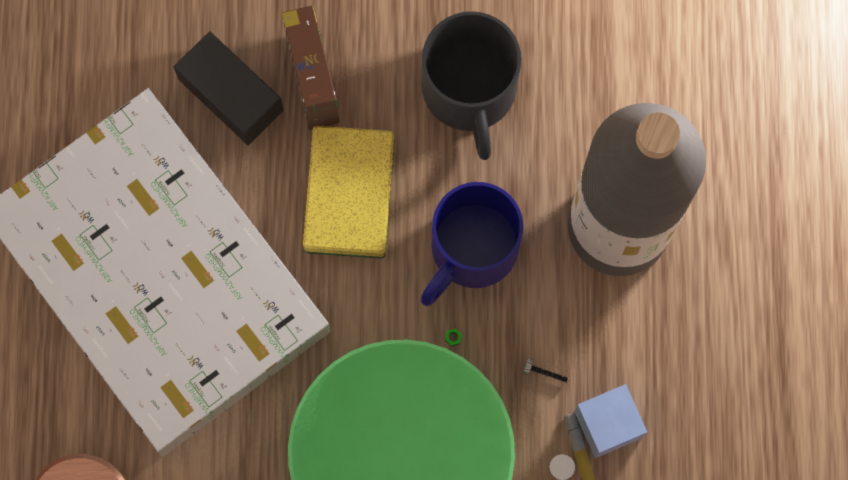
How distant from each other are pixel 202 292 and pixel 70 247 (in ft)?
0.38

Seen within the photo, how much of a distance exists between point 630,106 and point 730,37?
0.29 m

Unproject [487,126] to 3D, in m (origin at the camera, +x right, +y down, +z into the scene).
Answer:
(0.053, -0.094, 1.804)

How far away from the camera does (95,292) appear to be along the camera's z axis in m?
1.80

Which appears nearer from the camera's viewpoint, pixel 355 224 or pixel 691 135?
pixel 691 135

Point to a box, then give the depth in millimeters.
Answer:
(157, 272), 1804 millimeters

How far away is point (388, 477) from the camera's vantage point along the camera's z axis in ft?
5.92

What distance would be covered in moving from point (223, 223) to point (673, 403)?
0.41 m

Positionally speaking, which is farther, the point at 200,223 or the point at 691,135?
the point at 200,223

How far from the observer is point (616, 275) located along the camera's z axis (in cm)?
184.3

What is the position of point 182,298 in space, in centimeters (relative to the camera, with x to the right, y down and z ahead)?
(-20.0, 4.8, 179.9)

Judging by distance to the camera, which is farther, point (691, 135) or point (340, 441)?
point (340, 441)

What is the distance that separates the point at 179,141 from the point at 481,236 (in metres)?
0.27

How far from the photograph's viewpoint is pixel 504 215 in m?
1.85

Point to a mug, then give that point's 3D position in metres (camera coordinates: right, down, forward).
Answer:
(471, 73), at (0.041, -0.144, 1.878)

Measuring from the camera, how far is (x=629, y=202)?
161.0 cm

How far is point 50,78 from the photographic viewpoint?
74.01 inches

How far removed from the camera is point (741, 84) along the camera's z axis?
188.1 centimetres

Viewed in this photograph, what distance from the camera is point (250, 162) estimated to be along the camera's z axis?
1865mm
